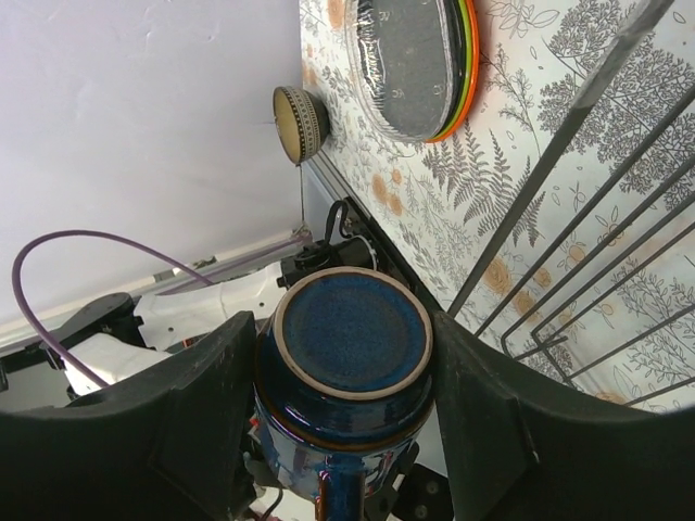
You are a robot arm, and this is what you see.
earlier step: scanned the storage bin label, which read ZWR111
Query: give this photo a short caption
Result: robot gripper holding an upturned mug near a rack
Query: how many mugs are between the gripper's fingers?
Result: just one
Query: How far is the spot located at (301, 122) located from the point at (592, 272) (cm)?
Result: They're about 42.5 centimetres apart.
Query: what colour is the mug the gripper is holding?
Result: the mug is a dark, glossy blue.
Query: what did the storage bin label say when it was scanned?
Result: ZWR111
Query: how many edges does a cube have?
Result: 12 edges
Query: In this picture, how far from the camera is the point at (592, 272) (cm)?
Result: It's 29.2 centimetres away.
